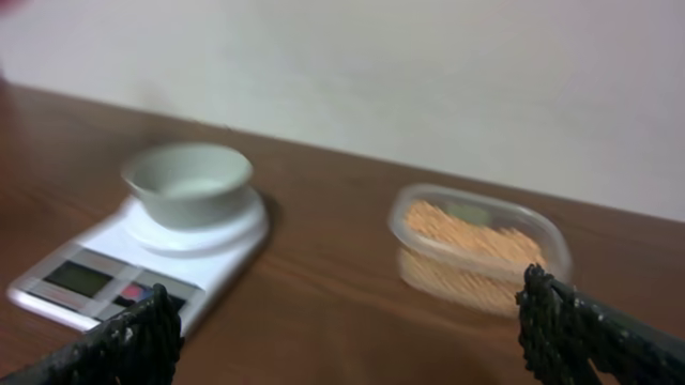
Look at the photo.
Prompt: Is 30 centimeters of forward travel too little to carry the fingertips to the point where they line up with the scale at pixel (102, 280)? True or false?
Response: False.

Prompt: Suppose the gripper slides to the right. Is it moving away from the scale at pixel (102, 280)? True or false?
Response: True.

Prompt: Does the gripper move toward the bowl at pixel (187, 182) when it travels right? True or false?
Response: False.

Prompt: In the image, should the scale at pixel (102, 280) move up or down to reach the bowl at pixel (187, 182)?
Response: Up.

